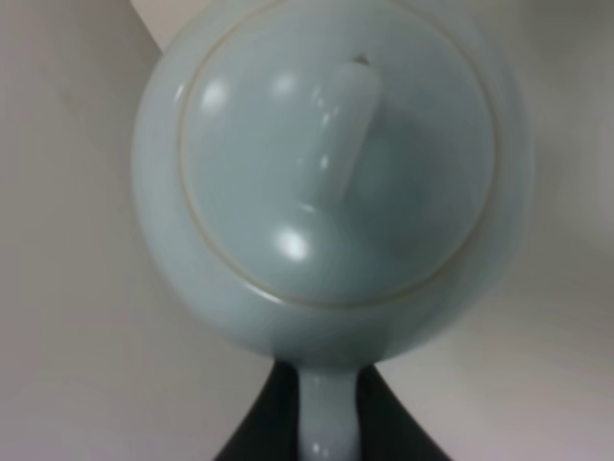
camera range gap pixel x=477, y=377 over pixel x=590, y=129 ... 0.09 meters.
camera range gap pixel x=16, y=271 over pixel x=534, y=214 ... 0.06 meters.
lens-to-pixel x=142, y=64 distance ... 0.30 meters.
true distance pixel x=142, y=64 to pixel x=76, y=131 ... 0.05 meters.
pixel x=76, y=131 range from camera ... 0.28 meters.
camera depth of pixel x=20, y=204 ... 0.26 meters.
